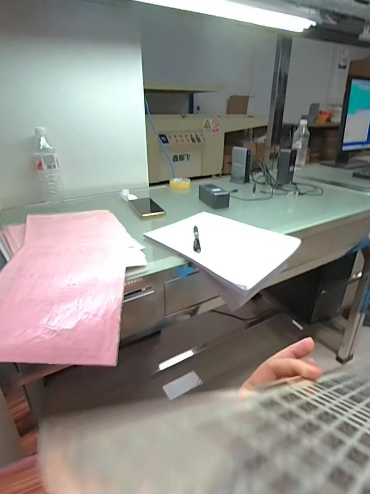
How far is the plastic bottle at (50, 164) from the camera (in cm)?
91.6
